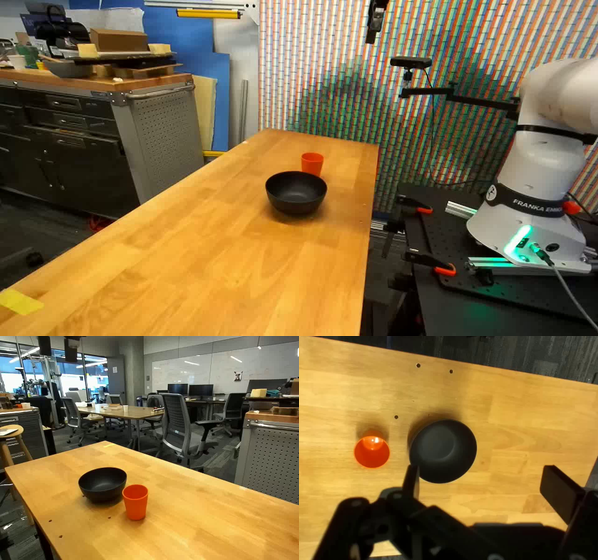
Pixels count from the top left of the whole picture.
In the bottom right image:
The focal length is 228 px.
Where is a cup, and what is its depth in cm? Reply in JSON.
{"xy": [371, 456], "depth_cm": 57.3}
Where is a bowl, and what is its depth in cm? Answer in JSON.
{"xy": [446, 451], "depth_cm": 61.8}
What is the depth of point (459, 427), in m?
0.563
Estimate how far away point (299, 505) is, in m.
0.591
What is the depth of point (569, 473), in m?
0.765
